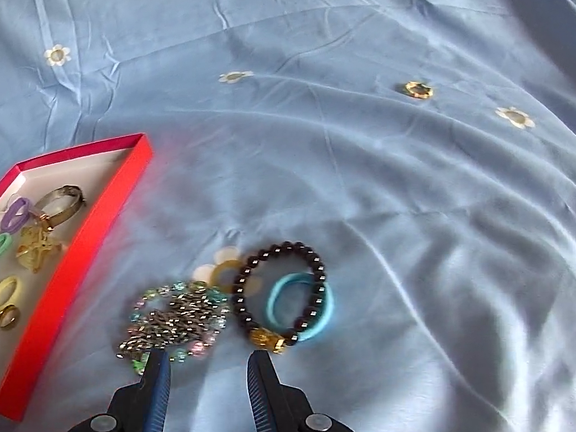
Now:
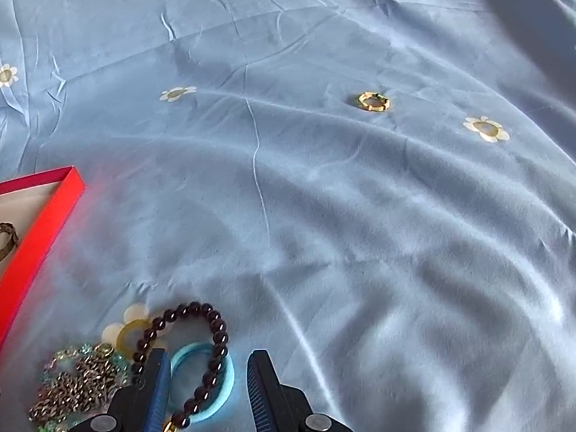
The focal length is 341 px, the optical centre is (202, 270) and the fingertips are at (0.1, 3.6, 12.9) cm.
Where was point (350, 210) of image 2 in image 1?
[413, 171]
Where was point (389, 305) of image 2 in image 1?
[453, 244]
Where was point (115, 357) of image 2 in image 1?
[212, 292]
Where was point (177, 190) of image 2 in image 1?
[253, 154]
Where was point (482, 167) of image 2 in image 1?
[514, 145]
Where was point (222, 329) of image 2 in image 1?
[317, 261]
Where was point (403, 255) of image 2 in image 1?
[458, 208]
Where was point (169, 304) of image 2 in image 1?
[261, 245]
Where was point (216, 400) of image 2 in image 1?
[321, 318]
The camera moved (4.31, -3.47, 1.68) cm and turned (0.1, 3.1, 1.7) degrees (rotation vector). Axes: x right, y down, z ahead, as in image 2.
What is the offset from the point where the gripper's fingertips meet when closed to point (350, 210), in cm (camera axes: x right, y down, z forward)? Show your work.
Match in image 1: (413, 171)
Lens distortion: too large to triangulate
Depth: about 18.3 cm
Right of the camera: about 8.6 cm
Down from the camera: about -3.5 cm
Offset = (right, down, depth) - fingertips = (8.6, -3.5, 18.3) - (0.1, 3.6, 12.9) = (8.5, -7.1, 5.4) cm
Would closing now pinch that exact spot? no
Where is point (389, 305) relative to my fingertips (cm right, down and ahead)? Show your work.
Match in image 1: (453, 244)
Lens distortion: too large to triangulate
Depth: about 14.3 cm
Right of the camera: about 8.8 cm
Down from the camera: about 1.7 cm
Offset = (right, down, depth) - fingertips = (8.8, 1.7, 14.3) - (0.1, 3.6, 12.9) = (8.7, -1.9, 1.4) cm
Would closing now pinch that exact spot? no
